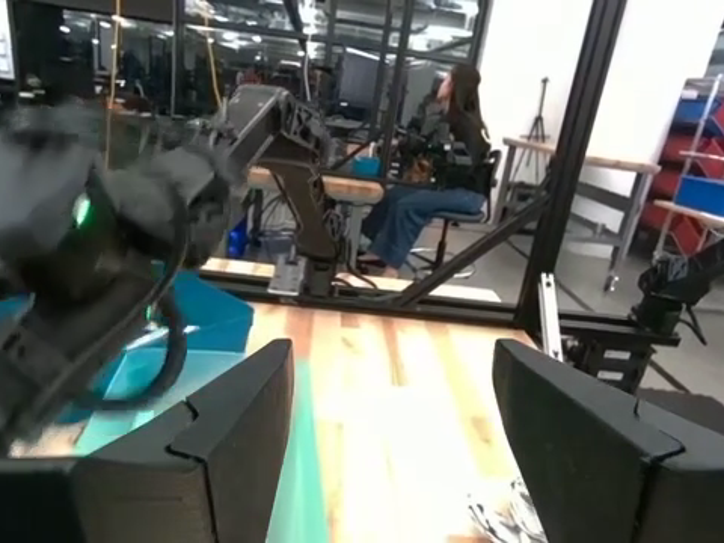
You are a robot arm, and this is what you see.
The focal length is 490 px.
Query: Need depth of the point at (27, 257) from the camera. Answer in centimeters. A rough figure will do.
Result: It's about 20 centimeters away.
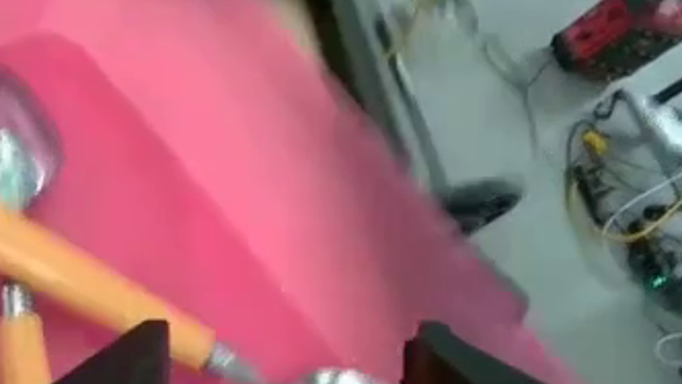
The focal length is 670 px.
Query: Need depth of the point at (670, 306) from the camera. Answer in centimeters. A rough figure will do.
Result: It's about 251 centimeters away.
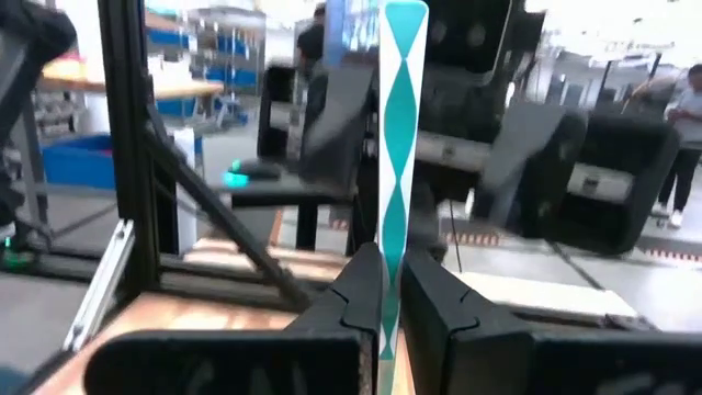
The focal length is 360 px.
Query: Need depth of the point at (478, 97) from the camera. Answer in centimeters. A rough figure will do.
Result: It's about 17 centimeters away.
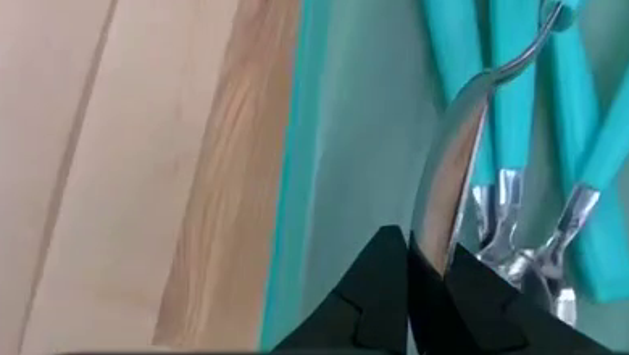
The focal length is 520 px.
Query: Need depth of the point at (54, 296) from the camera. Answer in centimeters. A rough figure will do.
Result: It's about 20 centimeters away.
